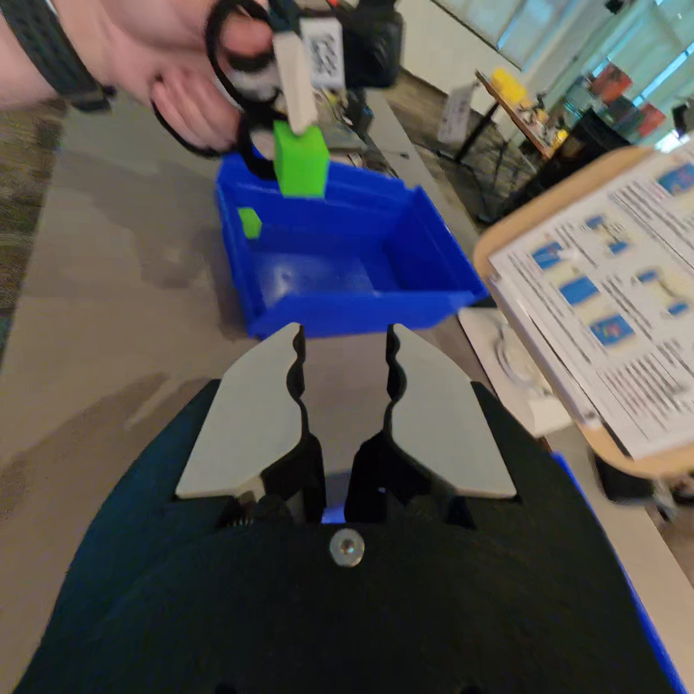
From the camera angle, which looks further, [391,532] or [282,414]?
[282,414]

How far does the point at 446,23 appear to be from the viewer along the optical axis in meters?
4.03

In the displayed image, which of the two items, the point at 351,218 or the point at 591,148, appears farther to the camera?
the point at 591,148

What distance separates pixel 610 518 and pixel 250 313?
22.23 inches

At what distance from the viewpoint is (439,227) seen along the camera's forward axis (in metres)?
0.43

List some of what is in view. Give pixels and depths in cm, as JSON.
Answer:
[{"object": "grey table", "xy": [112, 300], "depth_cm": 27.3}, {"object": "small blue bin", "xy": [356, 315], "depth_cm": 31.6}, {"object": "printed sheet", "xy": [600, 300], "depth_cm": 34.5}]

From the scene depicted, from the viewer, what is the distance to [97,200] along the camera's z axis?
31.6 cm

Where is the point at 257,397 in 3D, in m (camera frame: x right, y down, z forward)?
(-0.027, 0.015, 0.086)

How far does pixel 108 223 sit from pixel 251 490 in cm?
37.4

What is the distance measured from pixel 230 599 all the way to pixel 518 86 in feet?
12.37

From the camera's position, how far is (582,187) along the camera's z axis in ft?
1.21

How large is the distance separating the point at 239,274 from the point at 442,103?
584.0cm

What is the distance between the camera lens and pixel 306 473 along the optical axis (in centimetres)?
7.7

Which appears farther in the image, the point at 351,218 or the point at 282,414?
the point at 351,218

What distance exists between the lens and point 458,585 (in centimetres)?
4.6

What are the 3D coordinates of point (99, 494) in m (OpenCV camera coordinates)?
(-0.173, 0.103, 0.204)

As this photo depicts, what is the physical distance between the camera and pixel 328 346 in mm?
354

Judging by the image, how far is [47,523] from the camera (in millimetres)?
187
